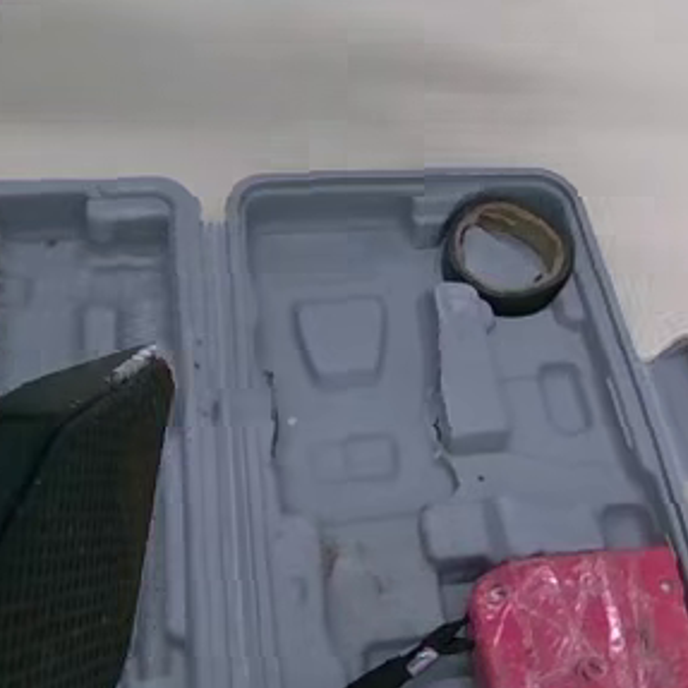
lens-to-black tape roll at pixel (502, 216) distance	0.318 m.
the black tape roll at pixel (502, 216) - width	0.043 m.
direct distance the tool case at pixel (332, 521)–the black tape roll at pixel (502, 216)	0.120 m.
